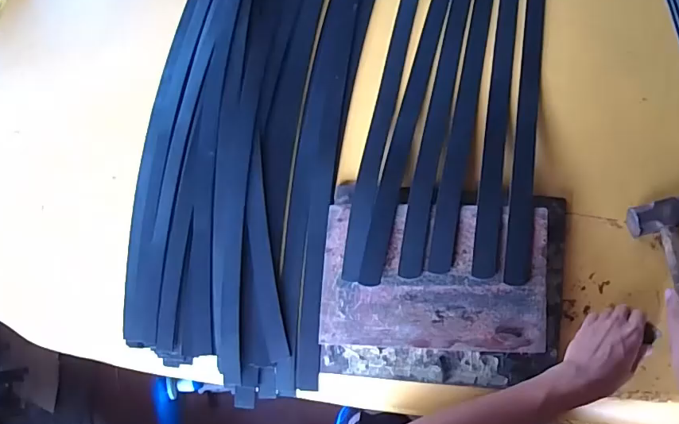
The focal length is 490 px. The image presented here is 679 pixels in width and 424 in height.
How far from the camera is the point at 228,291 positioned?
65.2 cm

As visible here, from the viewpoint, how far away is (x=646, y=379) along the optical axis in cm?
48.9

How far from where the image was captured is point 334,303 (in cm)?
60.3

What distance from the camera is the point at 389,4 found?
0.730 meters

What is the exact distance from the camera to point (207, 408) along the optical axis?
4.847 ft

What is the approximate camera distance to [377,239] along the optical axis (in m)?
0.608

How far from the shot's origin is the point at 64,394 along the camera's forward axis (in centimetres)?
161.1

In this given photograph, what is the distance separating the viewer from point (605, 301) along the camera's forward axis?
534 mm
